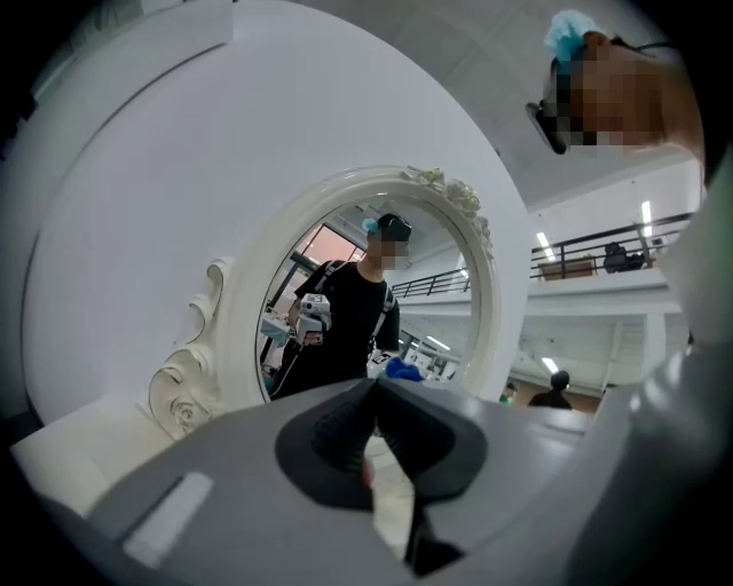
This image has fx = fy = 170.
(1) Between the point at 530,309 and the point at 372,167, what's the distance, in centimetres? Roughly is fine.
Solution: Approx. 284 centimetres
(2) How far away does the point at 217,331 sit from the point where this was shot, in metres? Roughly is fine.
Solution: Approx. 0.19 metres
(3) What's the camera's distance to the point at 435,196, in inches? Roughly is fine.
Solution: Approx. 13 inches
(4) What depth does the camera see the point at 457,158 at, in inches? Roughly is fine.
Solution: Approx. 17 inches
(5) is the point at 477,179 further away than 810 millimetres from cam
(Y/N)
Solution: N
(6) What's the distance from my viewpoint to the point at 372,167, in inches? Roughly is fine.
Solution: Approx. 11 inches
